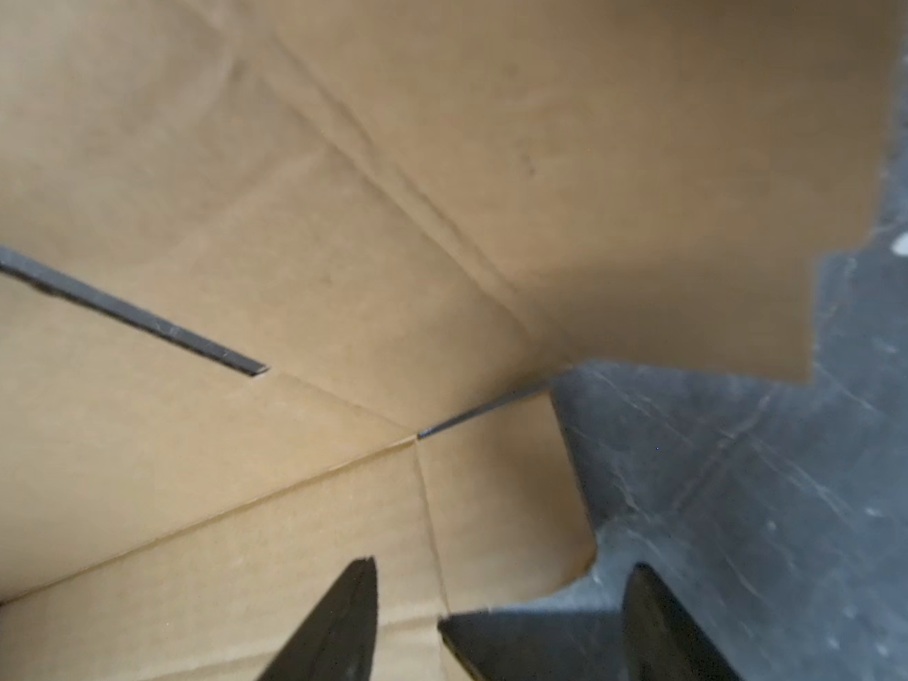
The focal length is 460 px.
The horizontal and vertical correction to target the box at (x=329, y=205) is 1 in left and 3 in up.
